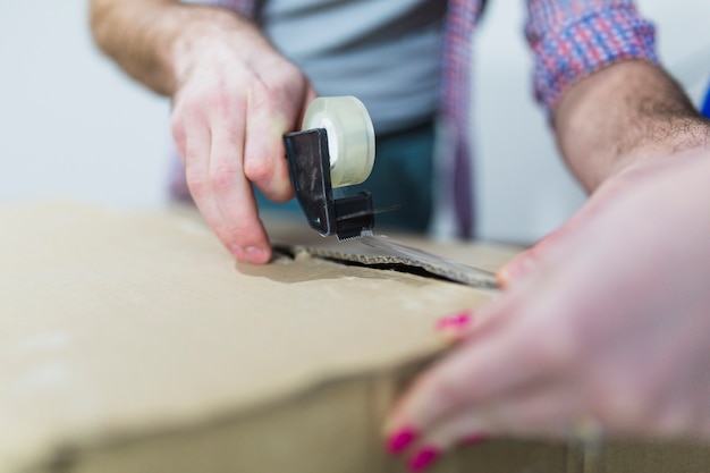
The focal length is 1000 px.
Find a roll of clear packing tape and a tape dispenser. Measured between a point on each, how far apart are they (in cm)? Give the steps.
Roll of clear packing tape: at (344, 137), depth: about 43.2 cm
Tape dispenser: at (334, 166), depth: about 43.6 cm
Gap in the image plane: about 1.3 cm
Depth gap = 43.6 - 43.2 = 0.4 cm
Straight-line distance = sqrt(gap in the image plane^2 + depth gap^2) = sqrt(1.3^2 + 0.4^2) = 1.4 cm
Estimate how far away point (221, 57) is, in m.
0.516
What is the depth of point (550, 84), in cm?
62.0
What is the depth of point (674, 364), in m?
0.329
